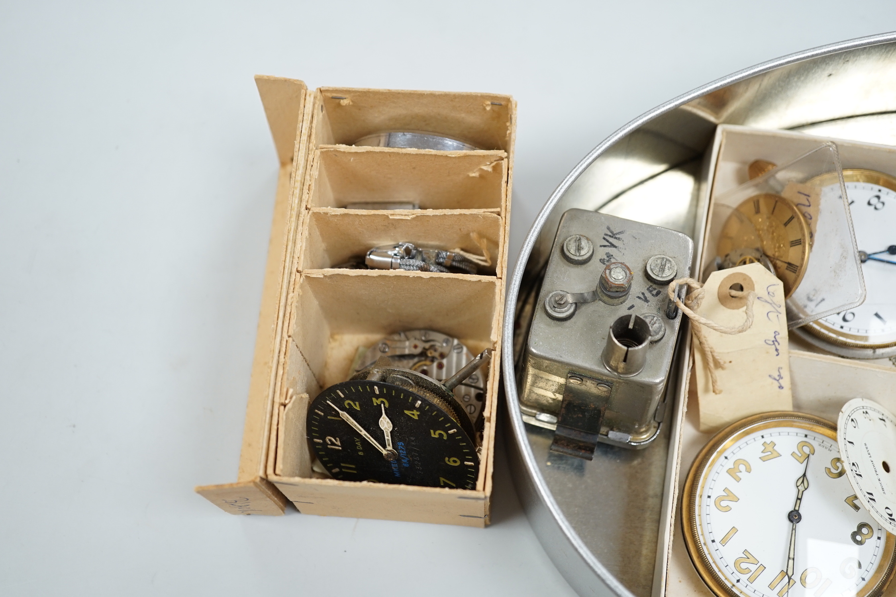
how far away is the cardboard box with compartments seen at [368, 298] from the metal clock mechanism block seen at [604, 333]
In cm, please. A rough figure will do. I get 8 cm.
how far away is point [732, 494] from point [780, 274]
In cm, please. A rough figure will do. I get 8 cm.
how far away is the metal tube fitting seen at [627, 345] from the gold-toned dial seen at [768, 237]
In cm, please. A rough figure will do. I get 8 cm.
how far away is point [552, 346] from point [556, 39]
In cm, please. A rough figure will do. I get 17 cm.
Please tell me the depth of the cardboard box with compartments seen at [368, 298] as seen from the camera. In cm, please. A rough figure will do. It's 38 cm away.
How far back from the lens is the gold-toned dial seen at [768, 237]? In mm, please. It's about 384 mm away.
